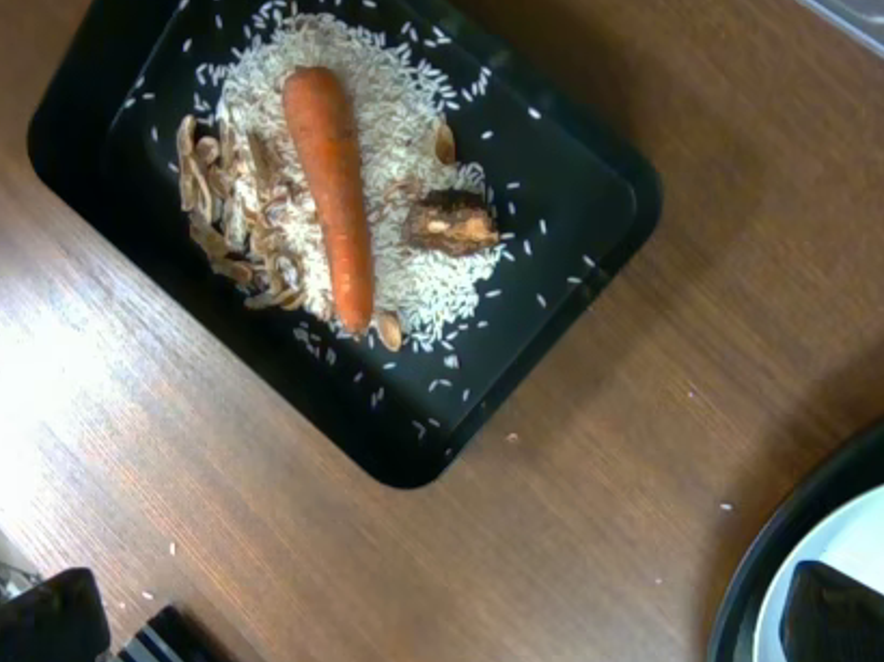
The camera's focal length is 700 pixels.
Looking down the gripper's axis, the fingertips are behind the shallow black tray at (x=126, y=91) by 325 mm.
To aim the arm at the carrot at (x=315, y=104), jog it 62 mm to the left and 35 mm up.
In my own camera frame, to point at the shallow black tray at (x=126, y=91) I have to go up.
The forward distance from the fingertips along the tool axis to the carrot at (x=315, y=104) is 265 mm.
